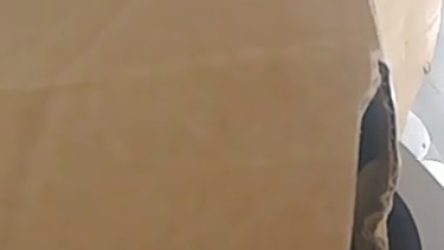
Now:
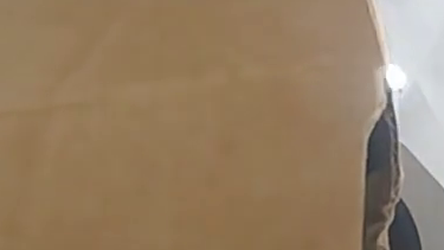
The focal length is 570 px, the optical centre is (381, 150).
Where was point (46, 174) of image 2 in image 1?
moved
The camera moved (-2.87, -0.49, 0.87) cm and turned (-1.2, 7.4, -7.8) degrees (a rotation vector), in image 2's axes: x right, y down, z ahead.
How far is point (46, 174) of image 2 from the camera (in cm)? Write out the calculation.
Match in image 1: it moved, so can't triangulate
Depth: about 6.8 cm
